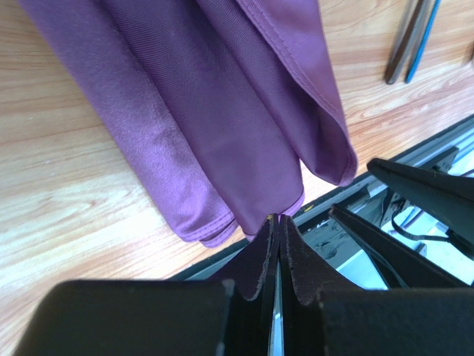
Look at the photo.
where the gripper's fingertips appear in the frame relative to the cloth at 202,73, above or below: below
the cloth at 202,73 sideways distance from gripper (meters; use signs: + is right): -0.032
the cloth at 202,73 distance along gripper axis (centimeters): 3.7
